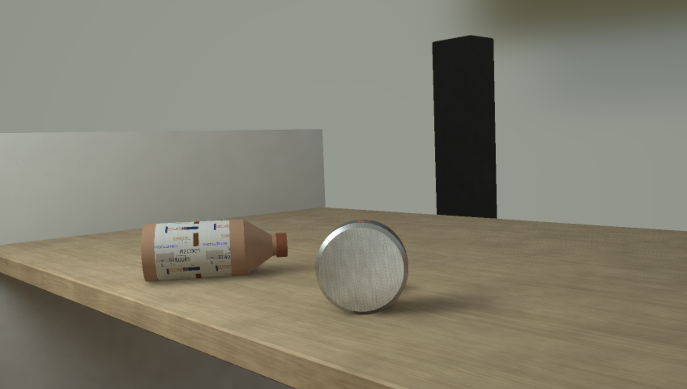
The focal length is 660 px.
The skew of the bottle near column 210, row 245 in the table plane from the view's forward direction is 81 deg.
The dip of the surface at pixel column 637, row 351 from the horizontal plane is 0 deg.
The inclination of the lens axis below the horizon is 4 deg.
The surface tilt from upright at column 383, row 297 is 0 deg.
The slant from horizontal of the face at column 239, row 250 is 88 deg.
